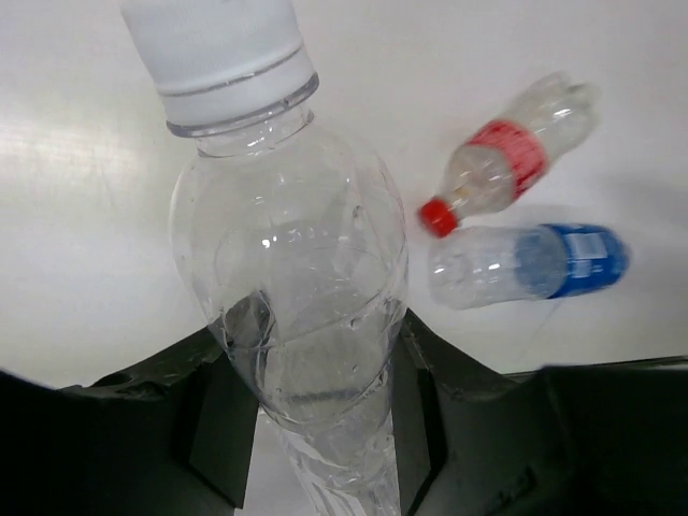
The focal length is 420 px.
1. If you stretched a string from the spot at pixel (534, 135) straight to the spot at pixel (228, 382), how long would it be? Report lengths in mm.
297 mm
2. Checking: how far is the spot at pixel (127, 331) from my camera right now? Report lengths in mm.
277 mm
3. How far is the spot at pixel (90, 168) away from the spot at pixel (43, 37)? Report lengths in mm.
76 mm
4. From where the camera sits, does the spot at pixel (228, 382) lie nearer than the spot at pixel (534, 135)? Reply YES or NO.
YES
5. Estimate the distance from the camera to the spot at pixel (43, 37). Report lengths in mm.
241 mm
